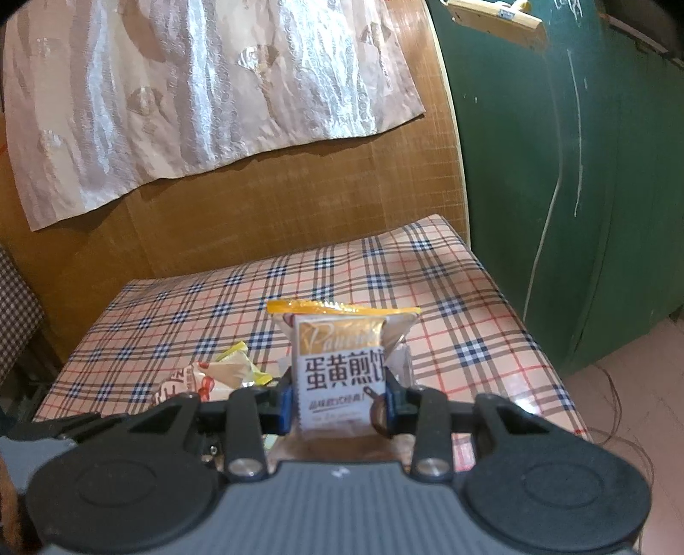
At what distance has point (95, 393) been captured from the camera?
39.6cm

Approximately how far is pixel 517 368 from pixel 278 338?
31.0 cm

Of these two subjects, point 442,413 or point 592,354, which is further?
point 592,354

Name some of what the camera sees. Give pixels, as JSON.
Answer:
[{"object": "bread packet", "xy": [188, 384]}]

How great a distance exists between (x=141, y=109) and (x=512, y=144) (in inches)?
32.95

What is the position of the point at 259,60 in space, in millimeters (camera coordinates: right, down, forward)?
(-180, -551, 567)

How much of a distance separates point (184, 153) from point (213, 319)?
0.44 meters

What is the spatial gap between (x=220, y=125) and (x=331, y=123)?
26.1 cm

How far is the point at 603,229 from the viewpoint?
1.166 ft

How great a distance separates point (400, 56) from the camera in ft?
1.97

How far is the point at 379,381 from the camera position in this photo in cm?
11.2

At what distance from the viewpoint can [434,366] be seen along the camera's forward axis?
34.1 cm

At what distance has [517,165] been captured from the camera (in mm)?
511

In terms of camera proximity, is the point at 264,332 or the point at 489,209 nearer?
the point at 264,332

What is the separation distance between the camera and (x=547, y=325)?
549 mm

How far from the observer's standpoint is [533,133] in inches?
16.77

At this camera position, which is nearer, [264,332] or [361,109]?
[264,332]

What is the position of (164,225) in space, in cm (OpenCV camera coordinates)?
(-45.2, -19.7, 73.2)
